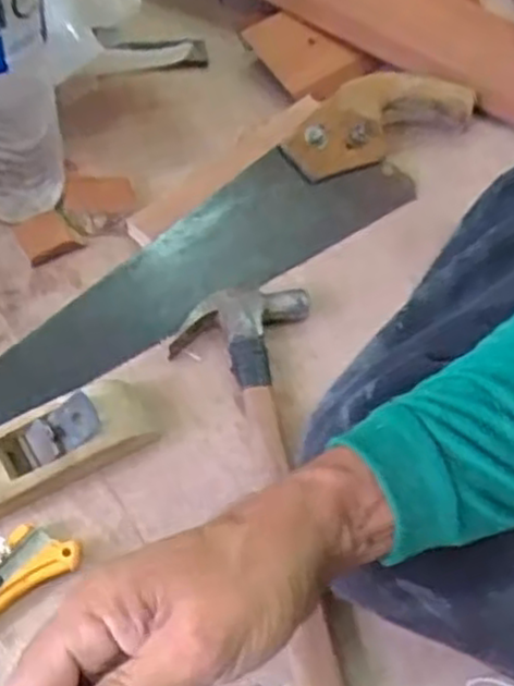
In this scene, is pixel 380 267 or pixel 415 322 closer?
pixel 415 322

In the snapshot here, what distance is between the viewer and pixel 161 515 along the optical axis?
507mm

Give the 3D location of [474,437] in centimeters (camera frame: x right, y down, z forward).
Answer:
(9.7, 4.3, 36.3)

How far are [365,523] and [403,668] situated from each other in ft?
0.634

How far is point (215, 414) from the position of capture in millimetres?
558

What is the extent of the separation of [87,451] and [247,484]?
110mm

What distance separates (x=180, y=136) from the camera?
0.678m

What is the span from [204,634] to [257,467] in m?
0.245

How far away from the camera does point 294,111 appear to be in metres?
0.688

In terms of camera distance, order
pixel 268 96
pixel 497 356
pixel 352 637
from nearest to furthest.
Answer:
pixel 497 356, pixel 352 637, pixel 268 96

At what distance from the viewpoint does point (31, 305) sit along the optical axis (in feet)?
1.906

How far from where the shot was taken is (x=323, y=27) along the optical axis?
0.735 m

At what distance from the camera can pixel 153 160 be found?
65.8 centimetres

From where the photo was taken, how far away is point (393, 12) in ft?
2.475

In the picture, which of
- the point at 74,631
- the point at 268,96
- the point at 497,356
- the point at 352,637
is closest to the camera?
the point at 74,631

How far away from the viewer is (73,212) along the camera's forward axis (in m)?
0.615

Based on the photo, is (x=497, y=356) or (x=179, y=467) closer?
(x=497, y=356)

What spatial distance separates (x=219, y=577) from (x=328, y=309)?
0.329 m

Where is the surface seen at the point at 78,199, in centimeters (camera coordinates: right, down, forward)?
(-13.9, -11.0, 62.2)

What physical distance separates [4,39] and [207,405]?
0.262 meters

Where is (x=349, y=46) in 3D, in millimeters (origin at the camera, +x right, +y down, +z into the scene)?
(78, -255, 730)

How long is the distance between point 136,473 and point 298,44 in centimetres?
42.3

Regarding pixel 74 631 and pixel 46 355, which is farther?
pixel 46 355
